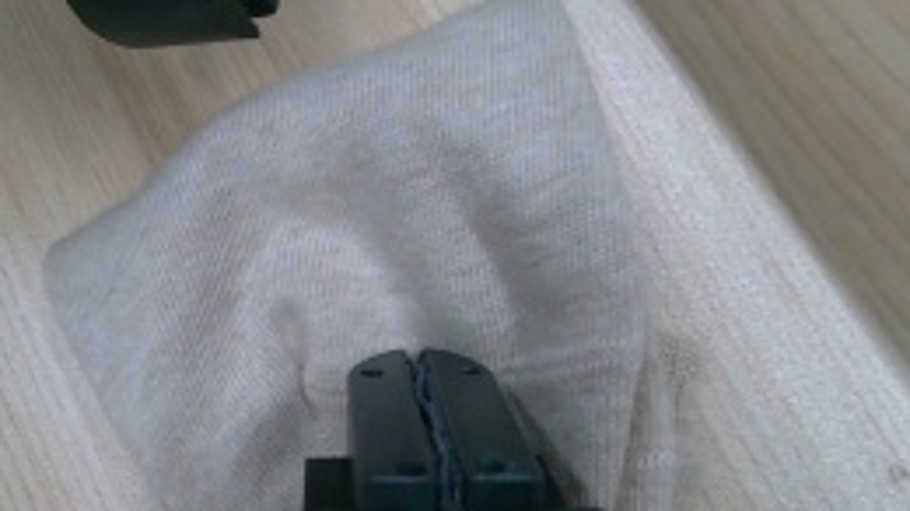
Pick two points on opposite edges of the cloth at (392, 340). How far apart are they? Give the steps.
Real size ≈ 7.2 cm
Endpoints: (132, 445), (632, 244)
Size in pixels = √((632 - 132)² + (445 - 244)²) = 539 px
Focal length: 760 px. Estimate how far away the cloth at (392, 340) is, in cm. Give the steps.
Distance = focal length · real size / size in pixels = 760 · 7.2 / 539 = 10.2 cm
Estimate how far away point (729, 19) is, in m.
0.126
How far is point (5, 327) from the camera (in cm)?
13.3
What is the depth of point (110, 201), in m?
0.135
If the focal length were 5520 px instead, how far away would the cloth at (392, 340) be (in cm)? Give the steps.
Distance = focal length · real size / size in pixels = 5520 · 7.2 / 539 = 73.7 cm
